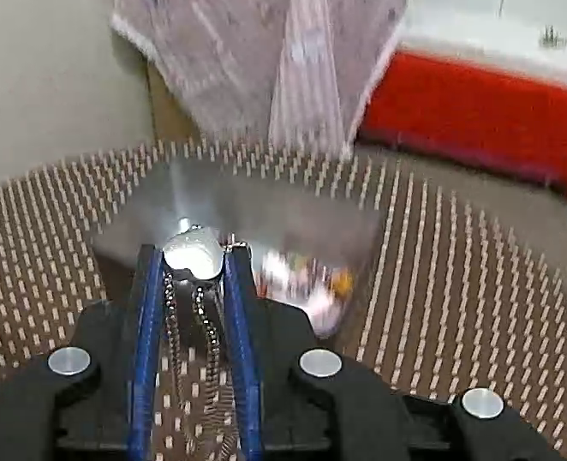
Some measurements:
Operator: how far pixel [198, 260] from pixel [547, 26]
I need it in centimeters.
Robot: It comes to 164 cm.
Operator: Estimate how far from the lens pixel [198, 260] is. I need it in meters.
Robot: Depth: 0.13 m.
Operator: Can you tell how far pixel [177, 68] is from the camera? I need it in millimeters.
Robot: Maybe 1149 mm.
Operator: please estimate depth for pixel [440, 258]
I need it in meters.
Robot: Maybe 0.36 m.
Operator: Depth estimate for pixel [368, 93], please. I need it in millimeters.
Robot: I'd estimate 1365 mm.
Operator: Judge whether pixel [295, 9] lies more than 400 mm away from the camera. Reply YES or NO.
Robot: YES
